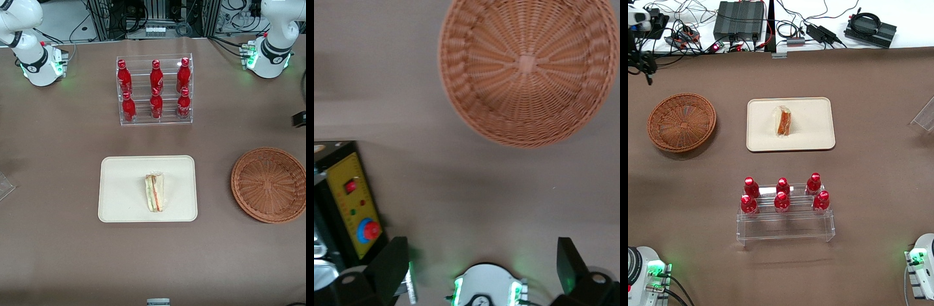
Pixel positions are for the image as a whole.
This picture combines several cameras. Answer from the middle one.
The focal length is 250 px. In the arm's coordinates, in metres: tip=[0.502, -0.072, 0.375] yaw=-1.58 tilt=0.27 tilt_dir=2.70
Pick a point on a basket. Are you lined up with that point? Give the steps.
Basket: at (528, 68)
Going straight down, the gripper lands at: (516, 113)
Offset right in the image: about 0.019 m
Offset up in the image: about 0.081 m
Image right, in the arm's axes = (cos(yaw), sin(yaw)) = (cos(-1.58), sin(-1.58)) = (-0.009, -1.000)
Image up, in the arm's axes = (-sin(yaw), cos(yaw)) = (1.000, -0.009)
Move = offset right * image right + offset up * image up = 0.019 * (-0.009, -1.000) + 0.081 * (1.000, -0.009) = (0.081, -0.020) m
New position = tip + move = (0.502, -0.072) + (0.081, -0.020) = (0.583, -0.092) m
Length of the move = sqrt(0.081^2 + (-0.020)^2) = 0.083 m
Lined up (within 0.02 m)? 0.083 >= 0.02, so no
